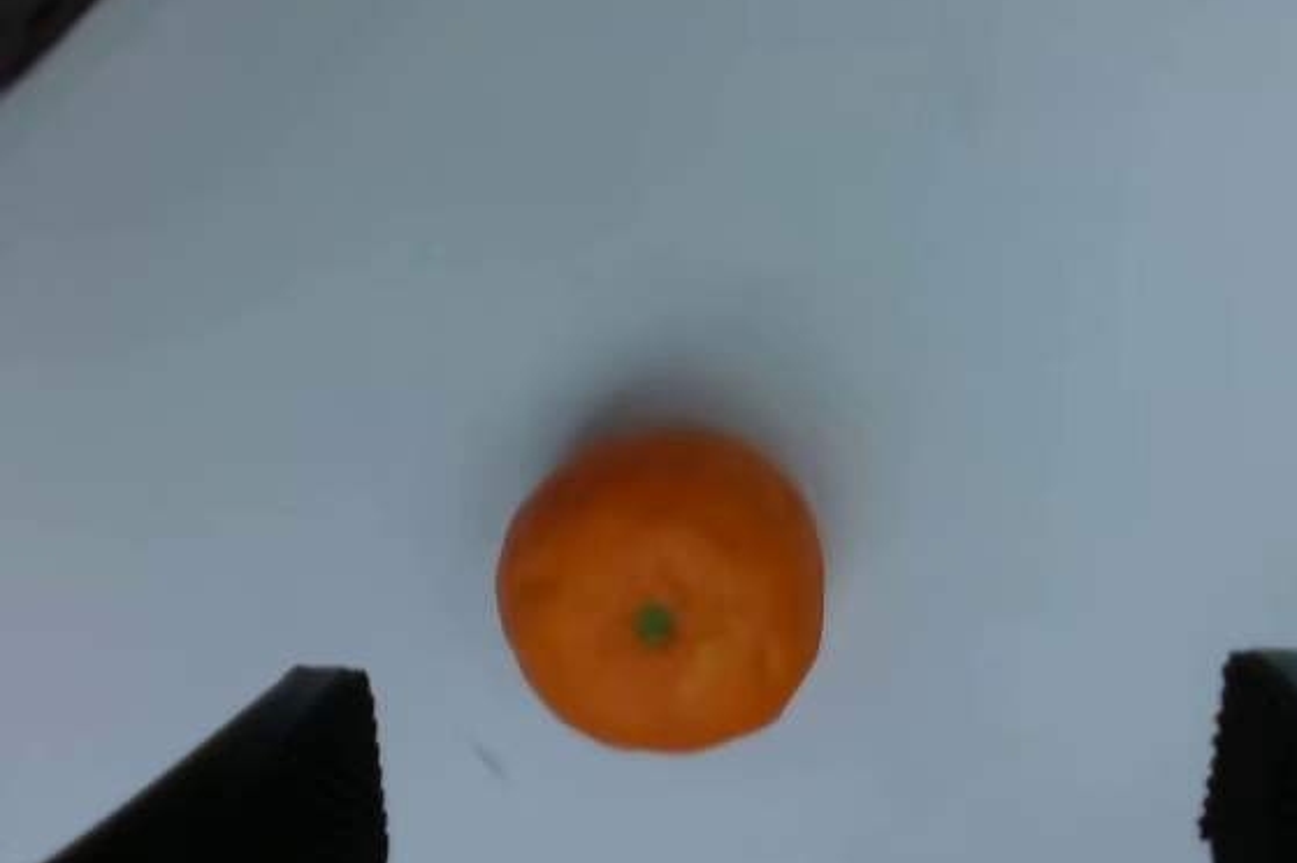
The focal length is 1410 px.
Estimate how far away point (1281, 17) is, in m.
0.306
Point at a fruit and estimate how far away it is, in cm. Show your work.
Pixel: (662, 567)
Opposite edges: (497, 590), (822, 590)
Apparent size = 822 − 497 = 325 px
Physical size ≈ 6.8 cm
Depth = focal length × physical size ÷ apparent size = 1410 × 6.8 ÷ 325 = 29.5 cm
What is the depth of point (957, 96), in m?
0.315
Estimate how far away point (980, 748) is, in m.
0.346
